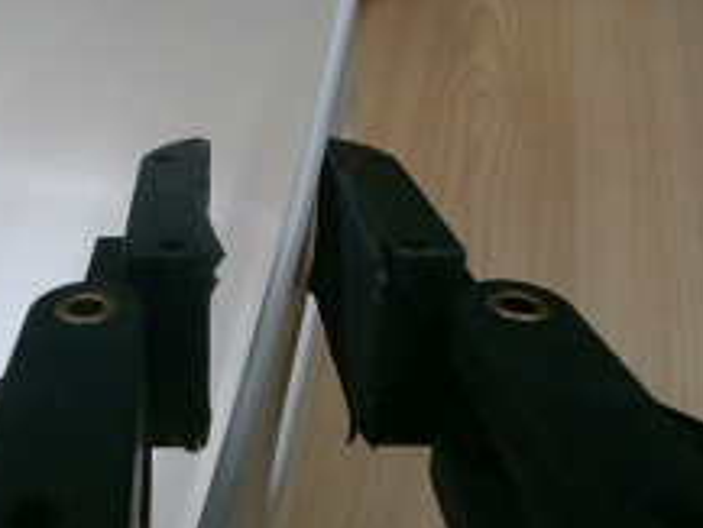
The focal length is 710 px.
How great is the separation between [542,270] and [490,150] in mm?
52

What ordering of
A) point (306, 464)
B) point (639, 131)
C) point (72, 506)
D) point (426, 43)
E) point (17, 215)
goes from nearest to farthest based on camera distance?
point (72, 506) < point (306, 464) < point (17, 215) < point (639, 131) < point (426, 43)

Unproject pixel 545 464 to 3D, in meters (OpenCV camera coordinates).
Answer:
(0.016, 0.017, 0.063)

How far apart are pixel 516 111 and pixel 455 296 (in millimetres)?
217

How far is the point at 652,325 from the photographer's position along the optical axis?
9.61 inches

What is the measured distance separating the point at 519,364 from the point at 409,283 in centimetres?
1.6

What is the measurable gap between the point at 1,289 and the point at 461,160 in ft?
0.572

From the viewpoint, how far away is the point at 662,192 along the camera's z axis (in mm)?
270

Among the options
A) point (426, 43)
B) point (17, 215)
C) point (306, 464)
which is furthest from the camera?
point (426, 43)

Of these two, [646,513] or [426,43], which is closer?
[646,513]

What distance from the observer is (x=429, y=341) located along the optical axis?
0.086 metres

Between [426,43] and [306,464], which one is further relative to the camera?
[426,43]

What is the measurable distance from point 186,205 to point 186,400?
0.025m

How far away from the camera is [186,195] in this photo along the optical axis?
0.091m

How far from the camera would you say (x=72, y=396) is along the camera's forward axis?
61 mm

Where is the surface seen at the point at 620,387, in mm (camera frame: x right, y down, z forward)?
(24, 11, 71)

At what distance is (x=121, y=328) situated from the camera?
0.229 feet

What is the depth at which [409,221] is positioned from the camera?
0.089 metres

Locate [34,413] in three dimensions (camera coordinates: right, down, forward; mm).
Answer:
(-28, 13, 59)

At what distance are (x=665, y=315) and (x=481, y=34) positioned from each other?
0.136 metres

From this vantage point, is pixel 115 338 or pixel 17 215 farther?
pixel 17 215

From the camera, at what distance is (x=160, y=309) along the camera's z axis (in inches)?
3.18

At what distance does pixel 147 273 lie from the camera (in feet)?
0.258
